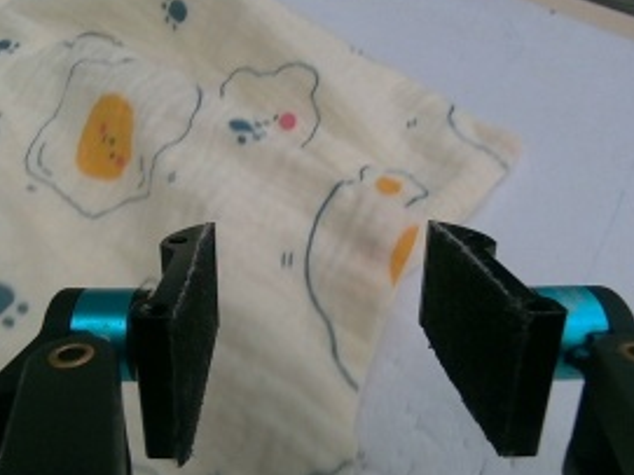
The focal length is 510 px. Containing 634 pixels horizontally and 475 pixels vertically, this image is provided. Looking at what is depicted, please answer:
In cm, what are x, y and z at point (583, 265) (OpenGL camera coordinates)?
(9.8, -1.1, -19.8)

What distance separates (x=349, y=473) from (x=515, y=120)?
18.1 centimetres

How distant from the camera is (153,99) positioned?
19.7cm

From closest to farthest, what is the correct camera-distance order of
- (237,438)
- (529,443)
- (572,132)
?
1. (529,443)
2. (237,438)
3. (572,132)

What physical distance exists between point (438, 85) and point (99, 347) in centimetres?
22.9

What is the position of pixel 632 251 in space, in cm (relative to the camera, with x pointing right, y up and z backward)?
(12.0, -0.5, -20.5)

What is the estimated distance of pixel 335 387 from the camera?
0.152 m

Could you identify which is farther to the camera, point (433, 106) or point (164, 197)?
point (433, 106)

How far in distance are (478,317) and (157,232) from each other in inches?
5.02

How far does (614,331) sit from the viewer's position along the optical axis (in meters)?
0.075

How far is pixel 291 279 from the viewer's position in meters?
0.169

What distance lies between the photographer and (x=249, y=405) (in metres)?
0.143

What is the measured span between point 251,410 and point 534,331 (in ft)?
0.307

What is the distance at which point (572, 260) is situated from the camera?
0.651 ft

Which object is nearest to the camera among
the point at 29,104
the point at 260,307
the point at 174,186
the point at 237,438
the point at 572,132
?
the point at 237,438

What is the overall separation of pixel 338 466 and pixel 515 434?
7.8cm

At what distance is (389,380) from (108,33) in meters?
0.209

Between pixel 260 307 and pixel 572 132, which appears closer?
pixel 260 307

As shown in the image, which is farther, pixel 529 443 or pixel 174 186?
pixel 174 186

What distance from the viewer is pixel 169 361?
0.070m

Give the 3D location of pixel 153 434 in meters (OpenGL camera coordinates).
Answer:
(-0.024, -0.029, -0.071)

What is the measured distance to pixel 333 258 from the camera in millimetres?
175

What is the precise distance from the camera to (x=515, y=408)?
0.240 ft
